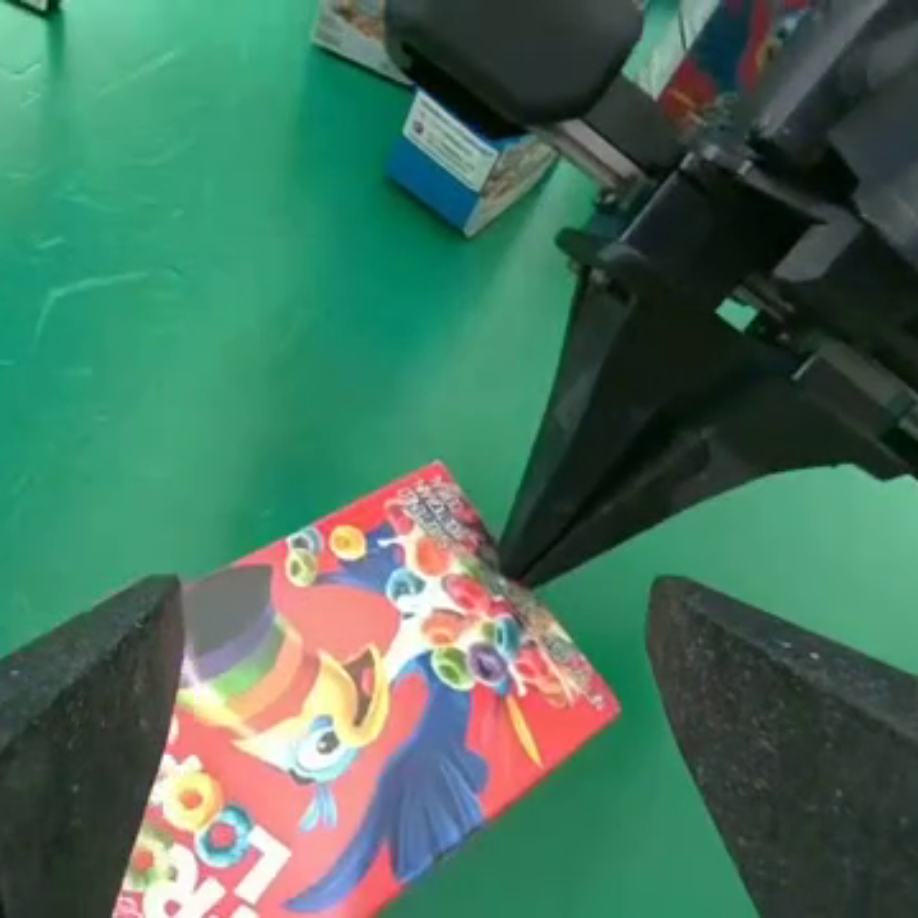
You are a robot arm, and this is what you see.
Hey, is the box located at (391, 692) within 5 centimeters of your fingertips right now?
Nope.
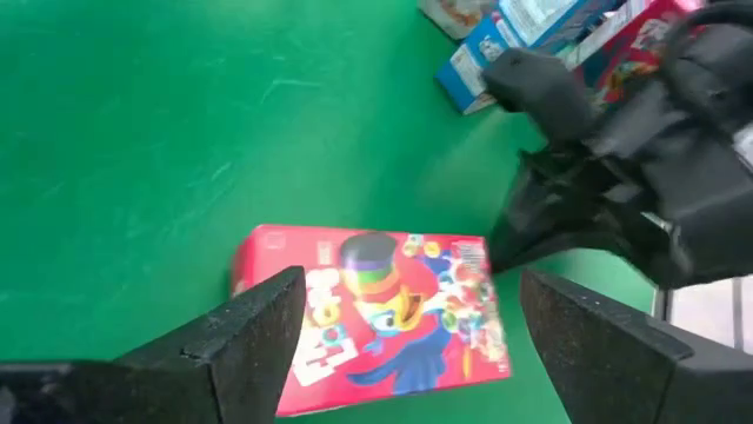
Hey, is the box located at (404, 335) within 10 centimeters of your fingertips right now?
Yep.
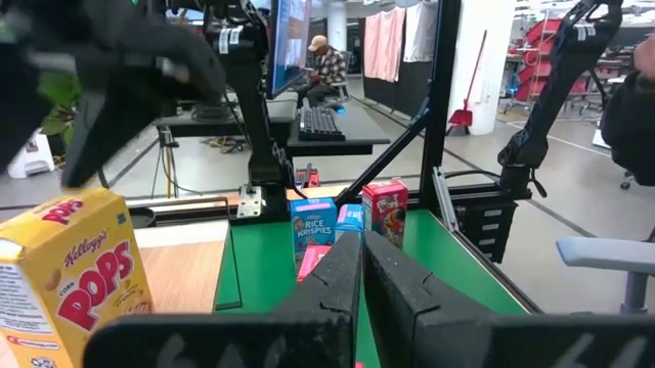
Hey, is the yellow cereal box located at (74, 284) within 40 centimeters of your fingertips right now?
Yep.
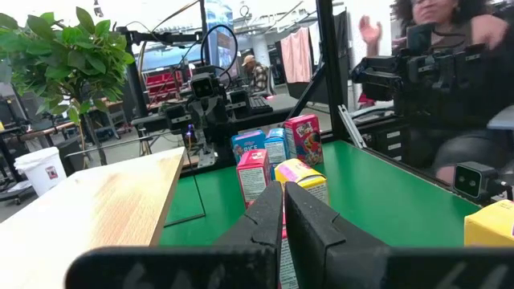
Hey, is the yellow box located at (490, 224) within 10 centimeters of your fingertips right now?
Nope.
